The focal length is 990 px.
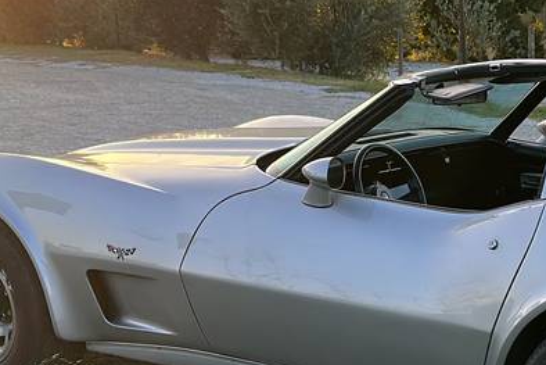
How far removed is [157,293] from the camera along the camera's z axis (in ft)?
11.8

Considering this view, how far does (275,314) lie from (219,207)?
449 mm

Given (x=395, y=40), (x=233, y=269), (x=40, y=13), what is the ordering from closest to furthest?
(x=233, y=269), (x=395, y=40), (x=40, y=13)

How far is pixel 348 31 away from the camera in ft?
76.1

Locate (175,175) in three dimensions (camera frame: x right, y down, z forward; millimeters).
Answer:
(-359, -25, 3747)

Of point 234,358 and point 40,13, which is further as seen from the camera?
point 40,13

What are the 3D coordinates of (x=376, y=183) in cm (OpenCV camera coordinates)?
(37, 0, 356)

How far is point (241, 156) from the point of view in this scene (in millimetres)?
3895

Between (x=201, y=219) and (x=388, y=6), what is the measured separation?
20568 mm

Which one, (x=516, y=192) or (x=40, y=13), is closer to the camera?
(x=516, y=192)

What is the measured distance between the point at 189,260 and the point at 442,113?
9103mm

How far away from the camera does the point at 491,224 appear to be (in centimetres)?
289

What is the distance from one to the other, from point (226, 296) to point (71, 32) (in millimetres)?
27918

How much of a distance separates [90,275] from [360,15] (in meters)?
19.9

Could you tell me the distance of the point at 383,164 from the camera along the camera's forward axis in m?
3.67

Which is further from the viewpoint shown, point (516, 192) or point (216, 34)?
point (216, 34)

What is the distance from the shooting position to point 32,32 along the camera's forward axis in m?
31.3

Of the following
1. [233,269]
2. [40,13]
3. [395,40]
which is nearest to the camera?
[233,269]

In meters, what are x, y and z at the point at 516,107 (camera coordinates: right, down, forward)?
(0.99, -0.31, 3.98)

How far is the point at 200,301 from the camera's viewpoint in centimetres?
349

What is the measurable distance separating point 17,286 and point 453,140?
181 centimetres

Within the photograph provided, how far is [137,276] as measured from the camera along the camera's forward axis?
143 inches

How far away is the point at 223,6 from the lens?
2570 cm
